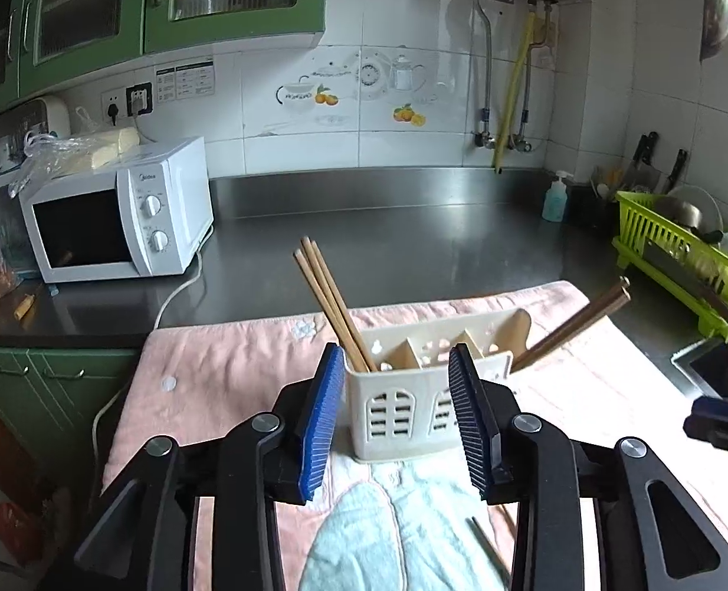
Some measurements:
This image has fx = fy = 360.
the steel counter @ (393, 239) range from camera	875 mm.
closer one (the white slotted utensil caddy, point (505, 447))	Point (505, 447).
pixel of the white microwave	(115, 217)
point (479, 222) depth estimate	975 mm.
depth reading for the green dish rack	517 mm.
